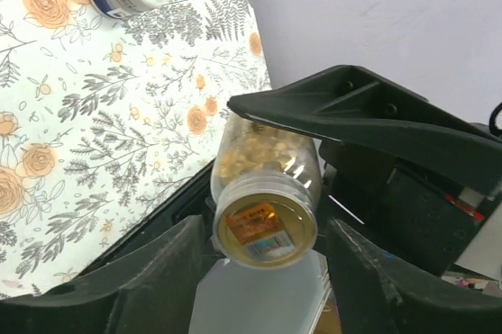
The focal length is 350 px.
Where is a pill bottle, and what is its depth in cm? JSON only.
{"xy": [266, 176], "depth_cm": 13.2}
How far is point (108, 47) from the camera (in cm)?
36.6
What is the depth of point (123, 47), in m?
0.38
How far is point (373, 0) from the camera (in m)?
0.56
